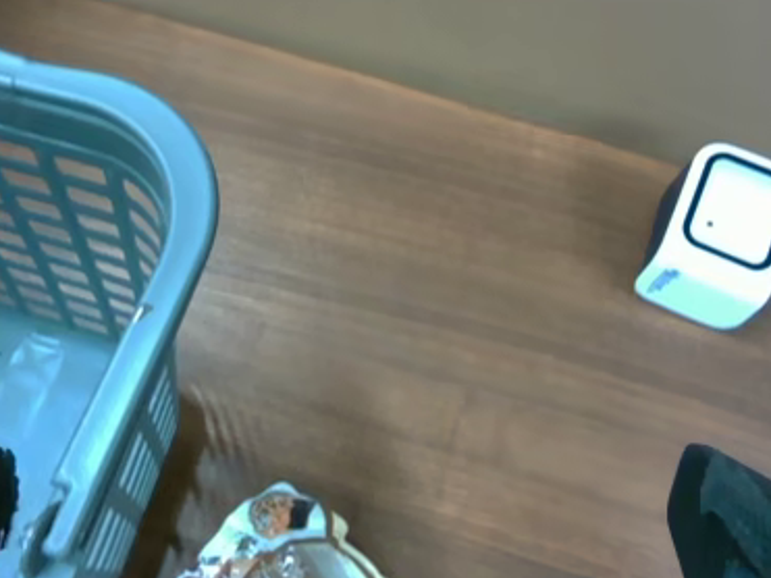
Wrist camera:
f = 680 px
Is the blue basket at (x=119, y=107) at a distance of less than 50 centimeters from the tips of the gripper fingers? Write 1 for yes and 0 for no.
1

